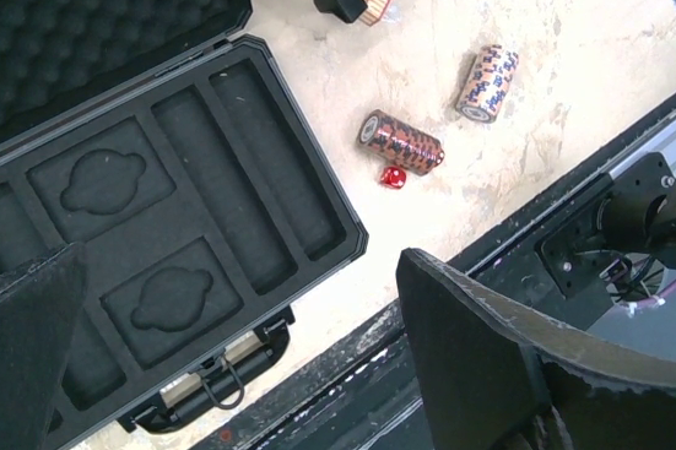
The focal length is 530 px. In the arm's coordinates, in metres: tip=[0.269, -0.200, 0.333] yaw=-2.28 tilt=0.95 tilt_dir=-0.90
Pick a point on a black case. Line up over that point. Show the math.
Black case: at (6, 92)
Where the gripper would land: (169, 229)
Offset right in the image ≈ -0.117 m
Offset up in the image ≈ 0.096 m
Image right, in the arm's axes = (cos(yaw), sin(yaw)) = (cos(-2.28), sin(-2.28)) = (-0.651, -0.759)
Image up, in the arm's axes = (-sin(yaw), cos(yaw)) = (0.759, -0.651)
Move = offset right × image right + offset up × image up = -0.117 × (-0.651, -0.759) + 0.096 × (0.759, -0.651) = (0.149, 0.026) m
New position = tip + move = (0.269, -0.200) + (0.149, 0.026) = (0.418, -0.174) m
Distance to move = √(0.149² + 0.026²) = 0.151 m
Already lined up (within 0.02 m)? 0.151 ≥ 0.02, so no
